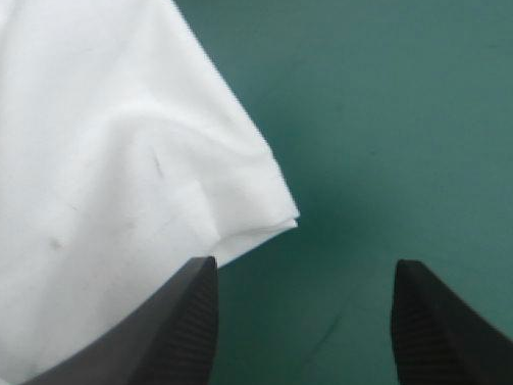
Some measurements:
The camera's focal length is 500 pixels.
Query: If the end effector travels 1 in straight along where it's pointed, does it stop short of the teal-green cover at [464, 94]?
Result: Yes
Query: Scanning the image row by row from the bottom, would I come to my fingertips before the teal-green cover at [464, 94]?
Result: Yes.
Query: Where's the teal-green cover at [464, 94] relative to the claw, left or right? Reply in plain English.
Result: With the gripper as reference, the teal-green cover at [464, 94] sits to the right.
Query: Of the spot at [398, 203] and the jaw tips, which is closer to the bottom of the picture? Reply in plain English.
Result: The jaw tips are nearer the bottom of the picture than the spot at [398, 203].
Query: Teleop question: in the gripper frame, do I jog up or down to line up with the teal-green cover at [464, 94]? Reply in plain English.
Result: To aim directly at the teal-green cover at [464, 94], the end effector must shift, in its own frame, up.
